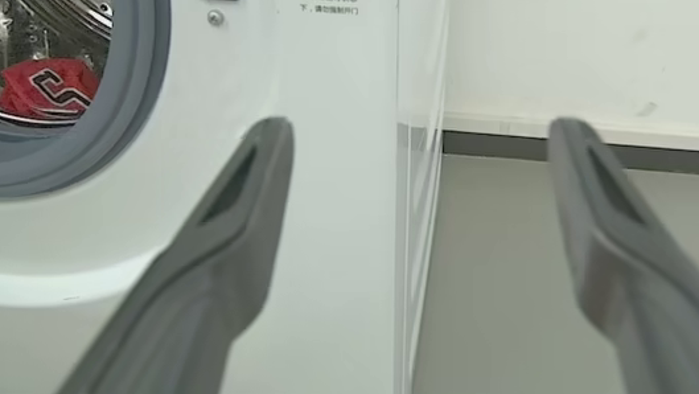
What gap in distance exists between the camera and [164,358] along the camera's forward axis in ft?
0.247

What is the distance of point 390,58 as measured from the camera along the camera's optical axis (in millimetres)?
323

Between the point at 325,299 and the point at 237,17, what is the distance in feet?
0.624

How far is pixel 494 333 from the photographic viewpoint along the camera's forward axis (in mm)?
759

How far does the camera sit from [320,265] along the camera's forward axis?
41.8 cm

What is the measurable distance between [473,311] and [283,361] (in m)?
0.360

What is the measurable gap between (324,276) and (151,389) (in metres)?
0.352

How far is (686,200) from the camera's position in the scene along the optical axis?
92.3cm

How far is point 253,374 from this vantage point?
0.498 meters

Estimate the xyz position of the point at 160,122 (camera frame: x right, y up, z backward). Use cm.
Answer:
(-11.4, 4.6, -40.2)

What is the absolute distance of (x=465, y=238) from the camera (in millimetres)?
883

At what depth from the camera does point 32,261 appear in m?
0.499

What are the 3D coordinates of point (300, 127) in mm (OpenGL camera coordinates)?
(-27, 38, -357)

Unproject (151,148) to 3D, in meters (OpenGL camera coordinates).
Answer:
(-0.122, 0.031, -0.415)

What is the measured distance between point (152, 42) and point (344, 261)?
171 mm

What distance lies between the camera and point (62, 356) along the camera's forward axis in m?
0.529
